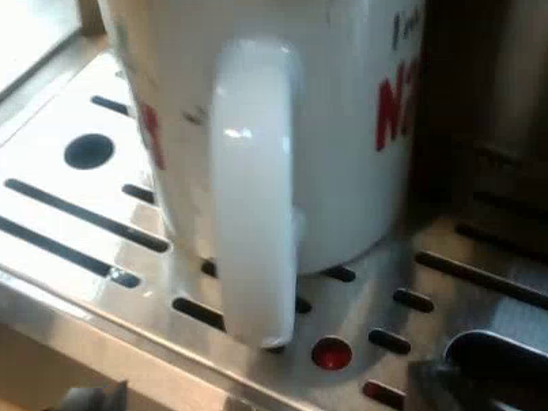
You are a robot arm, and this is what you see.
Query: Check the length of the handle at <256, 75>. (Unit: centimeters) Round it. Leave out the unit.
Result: 7
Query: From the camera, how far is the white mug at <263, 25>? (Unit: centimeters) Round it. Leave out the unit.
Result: 17
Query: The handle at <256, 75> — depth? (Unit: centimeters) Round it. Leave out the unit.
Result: 16
